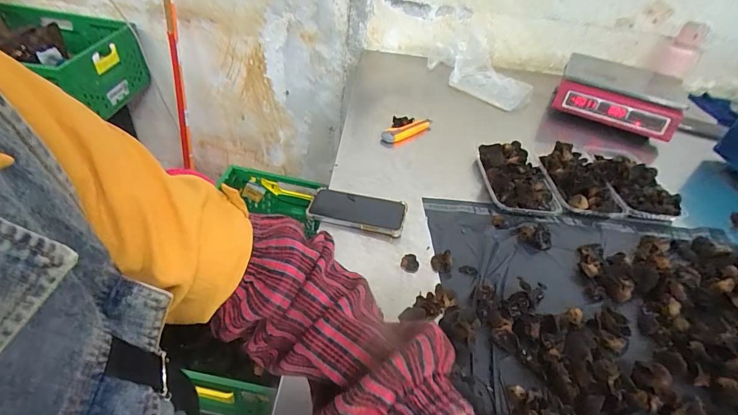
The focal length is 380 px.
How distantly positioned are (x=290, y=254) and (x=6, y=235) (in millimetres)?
167

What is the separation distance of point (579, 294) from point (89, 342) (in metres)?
0.634

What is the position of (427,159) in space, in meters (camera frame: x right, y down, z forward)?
(0.129, -0.105, 0.840)

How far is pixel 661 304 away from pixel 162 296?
2.154 ft

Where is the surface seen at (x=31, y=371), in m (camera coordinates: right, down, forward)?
(-0.147, 0.071, 0.160)

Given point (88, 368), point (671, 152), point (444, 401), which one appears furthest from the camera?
point (671, 152)

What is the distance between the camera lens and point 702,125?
1217mm

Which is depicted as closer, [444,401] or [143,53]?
[444,401]

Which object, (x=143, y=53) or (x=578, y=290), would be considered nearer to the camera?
(x=578, y=290)

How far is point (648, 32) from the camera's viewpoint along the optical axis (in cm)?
125.1

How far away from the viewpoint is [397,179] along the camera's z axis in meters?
0.762

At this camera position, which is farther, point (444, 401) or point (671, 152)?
point (671, 152)

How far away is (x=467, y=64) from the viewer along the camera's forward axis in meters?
1.218

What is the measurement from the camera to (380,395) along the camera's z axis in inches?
8.63

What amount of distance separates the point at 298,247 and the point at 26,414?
0.176 m

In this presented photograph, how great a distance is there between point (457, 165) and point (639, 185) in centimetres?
36.5

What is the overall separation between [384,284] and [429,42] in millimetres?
991

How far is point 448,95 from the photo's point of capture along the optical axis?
1227 mm

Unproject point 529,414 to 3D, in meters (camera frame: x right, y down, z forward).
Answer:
(0.177, 0.229, 0.419)

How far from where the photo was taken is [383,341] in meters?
0.256

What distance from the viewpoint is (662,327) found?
1.795ft

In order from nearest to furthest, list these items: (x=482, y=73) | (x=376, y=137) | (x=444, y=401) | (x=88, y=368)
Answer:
(x=88, y=368), (x=444, y=401), (x=376, y=137), (x=482, y=73)

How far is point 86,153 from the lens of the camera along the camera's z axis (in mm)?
192
